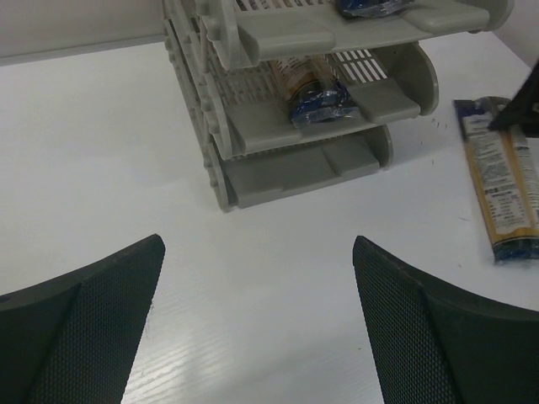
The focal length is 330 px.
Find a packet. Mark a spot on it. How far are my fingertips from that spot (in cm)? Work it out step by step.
Where the fingertips would meet: pixel (256, 242), depth ≈ 14.9 cm
Packet: pixel (317, 97), depth ≈ 31.7 cm
Forward = object depth - fingertip depth = 31.7 - 14.9 = 16.8 cm
Right of the fingertips ≈ 5.2 cm
Down from the fingertips ≈ -12.0 cm
Total distance = √(forward² + right² + down²) = √(16.8² + 5.2² + (-12.0)²) = 21.3 cm
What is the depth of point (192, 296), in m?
0.353
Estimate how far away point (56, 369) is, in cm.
7.5
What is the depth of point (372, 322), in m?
0.118
